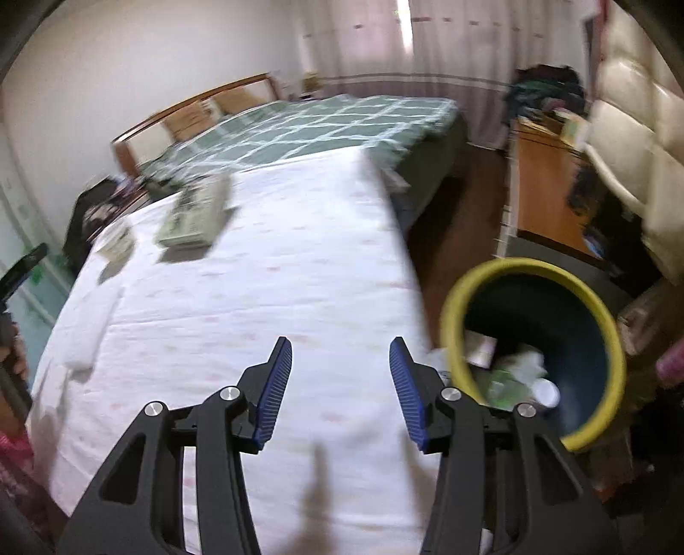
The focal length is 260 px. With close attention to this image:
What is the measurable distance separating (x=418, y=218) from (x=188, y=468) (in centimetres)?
169.5

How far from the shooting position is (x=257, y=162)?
1.068m

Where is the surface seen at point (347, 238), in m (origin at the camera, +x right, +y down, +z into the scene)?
(0.008, -0.043, 0.274)

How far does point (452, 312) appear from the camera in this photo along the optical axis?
9.70 inches

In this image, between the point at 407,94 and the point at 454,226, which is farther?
the point at 407,94

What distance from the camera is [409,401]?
0.077 meters

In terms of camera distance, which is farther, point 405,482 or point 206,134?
point 206,134

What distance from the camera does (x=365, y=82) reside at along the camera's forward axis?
8.015 feet

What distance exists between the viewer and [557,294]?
0.859ft

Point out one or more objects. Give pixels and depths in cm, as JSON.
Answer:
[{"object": "wooden cabinet", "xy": [543, 192], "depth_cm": 60.2}, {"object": "yellow-rimmed dark bin", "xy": [530, 341], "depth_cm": 31.8}]

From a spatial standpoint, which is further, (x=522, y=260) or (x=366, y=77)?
(x=366, y=77)

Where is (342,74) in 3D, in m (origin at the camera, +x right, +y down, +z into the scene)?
(0.035, -2.513, 2.488)

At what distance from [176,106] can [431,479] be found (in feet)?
9.303

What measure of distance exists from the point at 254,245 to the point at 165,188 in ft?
5.271

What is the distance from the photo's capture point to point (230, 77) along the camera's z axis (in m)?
2.029

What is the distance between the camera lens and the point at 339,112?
157.3 centimetres

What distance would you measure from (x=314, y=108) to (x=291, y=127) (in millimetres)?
557

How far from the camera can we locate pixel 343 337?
0.194 m
